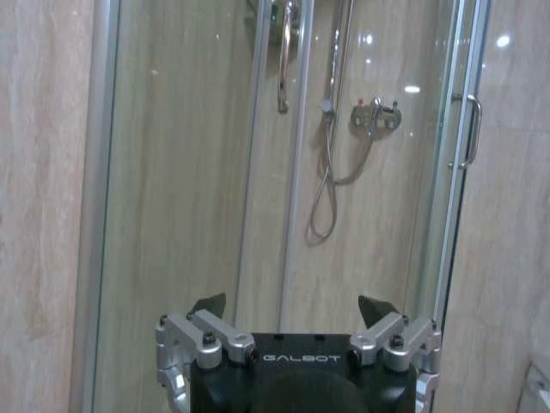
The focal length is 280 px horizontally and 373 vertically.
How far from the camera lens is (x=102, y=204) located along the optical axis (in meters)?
0.635

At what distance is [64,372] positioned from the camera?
0.630 meters

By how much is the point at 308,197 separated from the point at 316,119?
0.269 meters

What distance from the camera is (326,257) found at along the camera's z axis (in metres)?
1.242

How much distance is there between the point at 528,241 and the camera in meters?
1.034

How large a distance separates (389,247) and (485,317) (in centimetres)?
39.2

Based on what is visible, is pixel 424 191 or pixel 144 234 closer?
pixel 144 234

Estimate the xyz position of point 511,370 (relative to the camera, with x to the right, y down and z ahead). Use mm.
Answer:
(866, 446, 1039)

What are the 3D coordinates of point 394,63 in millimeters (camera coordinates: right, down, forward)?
(490, -462, 1178)

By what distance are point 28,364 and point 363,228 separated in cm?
108.6

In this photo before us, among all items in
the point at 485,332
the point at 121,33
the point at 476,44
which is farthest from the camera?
the point at 485,332

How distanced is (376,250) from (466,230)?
332mm

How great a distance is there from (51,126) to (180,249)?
341 millimetres

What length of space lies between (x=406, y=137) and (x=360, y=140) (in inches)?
7.27

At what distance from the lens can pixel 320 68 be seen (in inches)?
49.80

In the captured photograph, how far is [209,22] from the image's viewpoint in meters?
0.515

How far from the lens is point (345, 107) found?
1.232 meters

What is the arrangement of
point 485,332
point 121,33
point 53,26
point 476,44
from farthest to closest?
point 485,332, point 476,44, point 121,33, point 53,26

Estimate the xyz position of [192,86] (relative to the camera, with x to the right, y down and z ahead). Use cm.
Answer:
(-15.1, -16.4, 49.7)

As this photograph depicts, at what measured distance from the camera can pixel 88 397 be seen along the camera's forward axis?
644mm

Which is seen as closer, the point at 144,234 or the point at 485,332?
the point at 144,234

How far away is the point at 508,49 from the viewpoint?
3.498 ft
